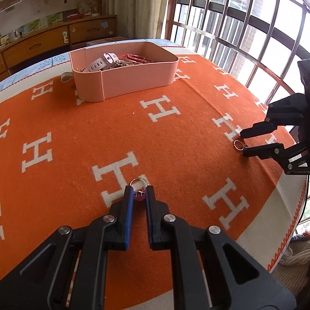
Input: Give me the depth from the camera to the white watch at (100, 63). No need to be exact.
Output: 17cm.
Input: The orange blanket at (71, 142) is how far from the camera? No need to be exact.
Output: 15cm.
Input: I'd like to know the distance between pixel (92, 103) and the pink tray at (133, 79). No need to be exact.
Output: 7cm.
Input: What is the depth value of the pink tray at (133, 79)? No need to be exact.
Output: 19cm.
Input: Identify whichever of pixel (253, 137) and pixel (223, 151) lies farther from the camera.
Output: Pixel (253, 137).
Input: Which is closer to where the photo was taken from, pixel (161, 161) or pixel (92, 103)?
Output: Pixel (161, 161).
